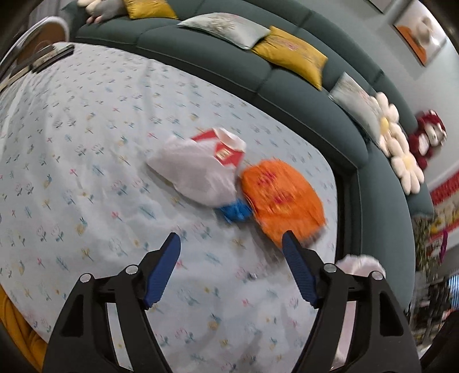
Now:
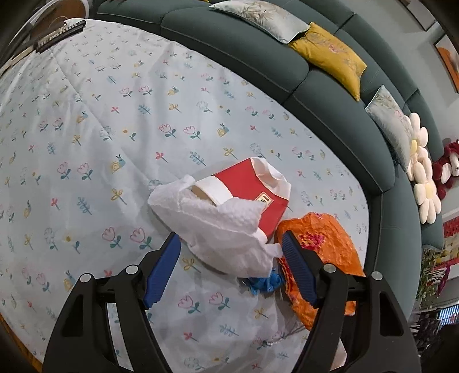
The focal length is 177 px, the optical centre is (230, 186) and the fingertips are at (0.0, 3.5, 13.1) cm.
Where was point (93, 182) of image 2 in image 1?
[104, 155]
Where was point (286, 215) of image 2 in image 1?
[245, 166]
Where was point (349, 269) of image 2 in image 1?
[306, 198]
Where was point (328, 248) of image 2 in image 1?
[281, 180]
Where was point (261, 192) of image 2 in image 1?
[222, 147]
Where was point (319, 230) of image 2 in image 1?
[272, 169]
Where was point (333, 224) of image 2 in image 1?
[284, 165]
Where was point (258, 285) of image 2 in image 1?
[230, 212]
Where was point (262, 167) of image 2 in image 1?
[222, 132]
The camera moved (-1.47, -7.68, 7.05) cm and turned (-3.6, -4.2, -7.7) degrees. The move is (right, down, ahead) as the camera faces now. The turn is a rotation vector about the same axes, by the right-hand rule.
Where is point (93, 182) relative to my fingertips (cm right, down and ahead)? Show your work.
In image 1: (104, 155)
Lens distortion: too large to triangulate
Depth by eye ≈ 14.1 cm
Right of the camera ≈ -14.0 cm
Down from the camera ≈ -0.4 cm
From the fingertips = (right, down, depth) − fingertips = (-14.0, -0.4, 14.1) − (0.0, 3.5, 13.1) = (-14.0, -3.9, 1.0) cm
Is that point where the fingertips would close? no
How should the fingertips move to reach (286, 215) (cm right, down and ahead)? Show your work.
In image 1: (245, 166)
Lens distortion: small
With the camera's turn undone = (245, 166) rotated by (3.6, 4.2, 7.7) degrees = (262, 158)
Disparity in y = 158 − 215 = -57 px
Pixels from centre = 158 − 186 = -28 px
Depth = (focal length × move down − pixels from centre × move ahead) ÷ disparity = (177 × (-7.68) − (-28) × 7.05) ÷ (-57) = (-1359.36 − (-197.4)) ÷ (-57) = -1161.96 ÷ (-57) = 20.4 cm
Right of the camera ≈ 6.8 cm
Down from the camera ≈ 3.6 cm
From the fingertips = (right, down, depth) − fingertips = (6.8, 3.6, 20.4) − (0.0, 3.5, 13.1) = (6.8, 0.1, 7.3) cm
Is that point where the fingertips would close? no
